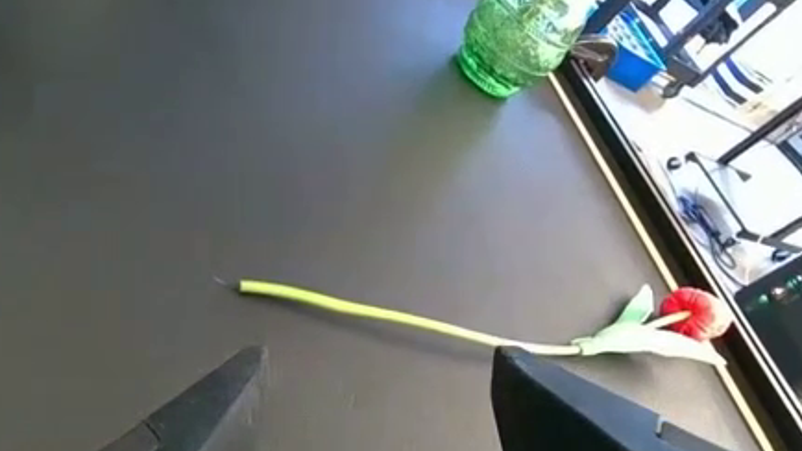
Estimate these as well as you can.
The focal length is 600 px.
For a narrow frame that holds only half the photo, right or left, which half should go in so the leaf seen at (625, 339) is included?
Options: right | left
right
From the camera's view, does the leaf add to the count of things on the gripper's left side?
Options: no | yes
no
